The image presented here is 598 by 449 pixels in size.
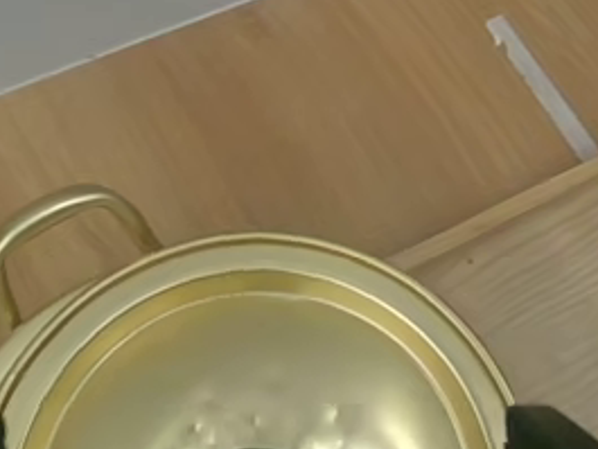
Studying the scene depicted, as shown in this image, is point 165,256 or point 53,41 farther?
point 53,41

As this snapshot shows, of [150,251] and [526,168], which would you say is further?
[526,168]

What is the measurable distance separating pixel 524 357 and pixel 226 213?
5.49 inches

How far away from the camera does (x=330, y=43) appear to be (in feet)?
1.38

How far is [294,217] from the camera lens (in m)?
0.38

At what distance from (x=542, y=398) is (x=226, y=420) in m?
0.15

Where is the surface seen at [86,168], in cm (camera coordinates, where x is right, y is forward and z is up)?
(-9.0, 38.0, 2.4)

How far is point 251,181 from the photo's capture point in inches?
15.23

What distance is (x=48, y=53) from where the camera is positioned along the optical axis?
1.246 ft

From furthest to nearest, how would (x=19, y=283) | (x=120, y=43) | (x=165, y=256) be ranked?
(x=120, y=43) → (x=19, y=283) → (x=165, y=256)

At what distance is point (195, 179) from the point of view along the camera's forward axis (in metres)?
0.38

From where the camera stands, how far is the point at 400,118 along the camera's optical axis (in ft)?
1.34

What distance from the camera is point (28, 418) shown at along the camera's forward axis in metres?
0.27

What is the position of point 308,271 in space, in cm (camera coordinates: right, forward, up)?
(0.3, 29.0, -1.6)

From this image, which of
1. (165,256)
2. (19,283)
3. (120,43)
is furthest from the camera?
(120,43)

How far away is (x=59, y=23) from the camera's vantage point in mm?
364

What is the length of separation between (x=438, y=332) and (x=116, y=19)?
201 millimetres

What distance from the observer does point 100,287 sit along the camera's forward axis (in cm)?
28.3

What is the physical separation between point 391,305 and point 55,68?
198 millimetres

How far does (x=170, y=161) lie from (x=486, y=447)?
0.19 meters

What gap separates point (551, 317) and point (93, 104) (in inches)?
8.64

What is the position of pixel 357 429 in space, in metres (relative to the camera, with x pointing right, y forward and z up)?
(0.018, 0.272, -0.064)
